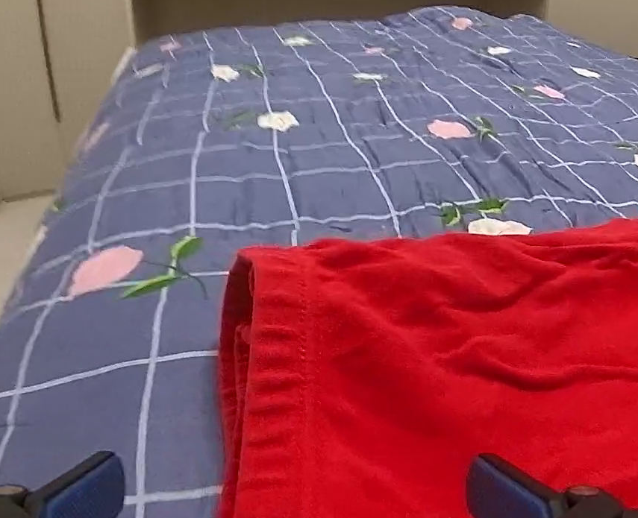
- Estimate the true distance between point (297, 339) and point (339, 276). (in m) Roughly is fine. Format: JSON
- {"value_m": 0.03}
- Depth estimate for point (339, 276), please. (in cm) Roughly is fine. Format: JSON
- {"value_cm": 20}
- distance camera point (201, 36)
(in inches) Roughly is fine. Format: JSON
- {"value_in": 41}
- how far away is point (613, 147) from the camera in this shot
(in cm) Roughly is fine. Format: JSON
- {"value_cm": 53}
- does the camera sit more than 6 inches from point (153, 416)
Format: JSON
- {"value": true}
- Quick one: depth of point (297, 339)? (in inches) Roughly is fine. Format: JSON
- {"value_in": 7}
